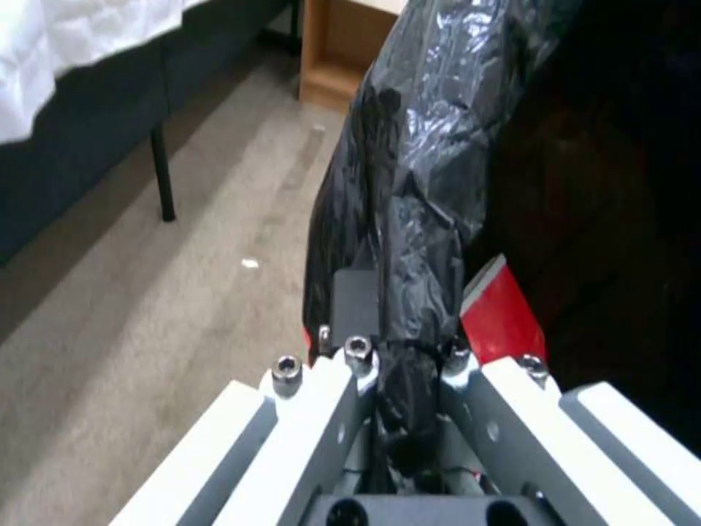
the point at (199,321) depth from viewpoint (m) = 0.621
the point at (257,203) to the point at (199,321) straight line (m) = 0.293
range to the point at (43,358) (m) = 0.526
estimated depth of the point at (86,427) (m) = 0.484
